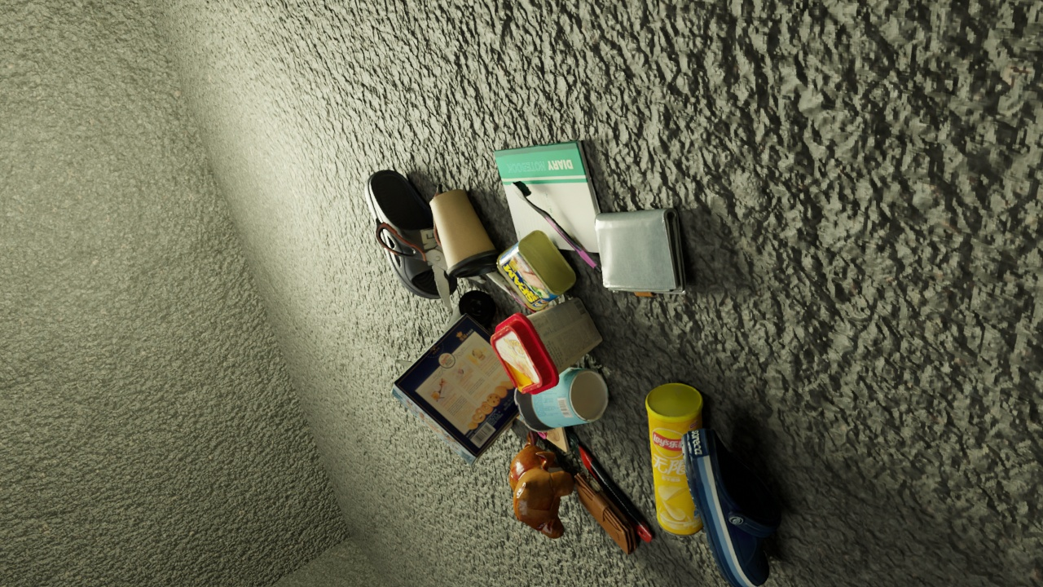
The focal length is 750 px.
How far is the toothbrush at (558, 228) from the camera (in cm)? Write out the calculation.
Edge pixels: (514, 182), (597, 270)
True span parallel to the image plane ≈ 16.6 cm
Span in the image = sqrt((597 - 514)^2 + (270 - 182)^2) = 121 px
Depth = focal length * true span / span in the image = 750 * 16.6 / 121 = 102.9 cm
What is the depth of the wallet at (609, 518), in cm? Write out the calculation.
Edge pixels: (574, 477), (636, 548)
True span parallel to the image plane ≈ 15.8 cm
Span in the image = sqrt((636 - 574)^2 + (548 - 477)^2) = 94 px
Depth = focal length * true span / span in the image = 750 * 15.8 / 94 = 126.1 cm
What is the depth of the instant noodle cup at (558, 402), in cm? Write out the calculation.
Edge pixels: (517, 407), (608, 390)
True span parallel to the image plane ≈ 14.2 cm
Span in the image = sqrt((608 - 517)^2 + (407 - 390)^2) = 93 px
Depth = focal length * true span / span in the image = 750 * 14.2 / 93 = 114.5 cm
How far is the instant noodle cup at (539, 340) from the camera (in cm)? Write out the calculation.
Edge pixels: (503, 368), (590, 317)
True span parallel to the image plane ≈ 14.7 cm
Span in the image = sqrt((590 - 503)^2 + (368 - 317)^2) = 101 px
Depth = focal length * true span / span in the image = 750 * 14.7 / 101 = 109.2 cm
